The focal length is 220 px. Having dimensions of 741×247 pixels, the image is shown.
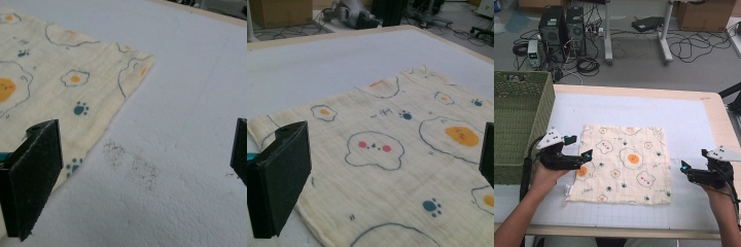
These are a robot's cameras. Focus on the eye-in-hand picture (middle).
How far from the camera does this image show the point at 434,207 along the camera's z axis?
0.576 feet

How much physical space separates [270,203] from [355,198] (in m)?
0.112

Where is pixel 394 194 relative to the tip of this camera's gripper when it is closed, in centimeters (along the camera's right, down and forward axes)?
(0.8, 4.9, 6.6)

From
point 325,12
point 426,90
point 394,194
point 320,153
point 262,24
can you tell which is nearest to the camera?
point 394,194

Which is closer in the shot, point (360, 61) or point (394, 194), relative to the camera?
point (394, 194)

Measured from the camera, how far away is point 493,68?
1.462 ft

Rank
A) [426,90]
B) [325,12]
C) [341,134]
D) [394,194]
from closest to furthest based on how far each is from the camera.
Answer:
[394,194] < [341,134] < [426,90] < [325,12]

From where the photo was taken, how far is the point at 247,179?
0.063 meters

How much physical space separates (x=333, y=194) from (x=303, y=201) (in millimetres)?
23

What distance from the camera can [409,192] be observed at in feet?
0.599

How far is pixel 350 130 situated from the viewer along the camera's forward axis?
0.753 feet

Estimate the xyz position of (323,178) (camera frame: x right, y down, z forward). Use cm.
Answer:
(-3.7, 4.4, 17.9)

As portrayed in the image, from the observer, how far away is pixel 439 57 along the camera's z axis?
1.454ft

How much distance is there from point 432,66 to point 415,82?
89 millimetres

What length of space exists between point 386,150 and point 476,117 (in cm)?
14.8

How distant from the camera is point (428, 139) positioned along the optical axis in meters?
0.238

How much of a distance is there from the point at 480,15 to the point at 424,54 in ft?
15.548

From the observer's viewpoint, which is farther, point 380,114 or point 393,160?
point 380,114

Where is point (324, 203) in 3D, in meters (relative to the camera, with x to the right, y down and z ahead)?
(-0.033, 0.058, 0.163)

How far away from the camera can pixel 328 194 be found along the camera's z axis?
0.556 feet

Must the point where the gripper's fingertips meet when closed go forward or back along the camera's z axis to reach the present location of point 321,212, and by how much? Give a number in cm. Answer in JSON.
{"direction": "forward", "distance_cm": 4.4}

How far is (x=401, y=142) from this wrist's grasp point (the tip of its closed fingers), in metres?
0.117

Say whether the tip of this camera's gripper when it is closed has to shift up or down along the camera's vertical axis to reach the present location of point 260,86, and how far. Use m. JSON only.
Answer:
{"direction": "up", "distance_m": 0.050}

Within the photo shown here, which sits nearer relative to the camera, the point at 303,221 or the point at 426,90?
the point at 303,221

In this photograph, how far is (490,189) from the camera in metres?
0.198

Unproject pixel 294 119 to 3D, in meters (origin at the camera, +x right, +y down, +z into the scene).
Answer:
(-0.077, -0.005, 0.228)

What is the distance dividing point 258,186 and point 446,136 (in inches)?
8.59
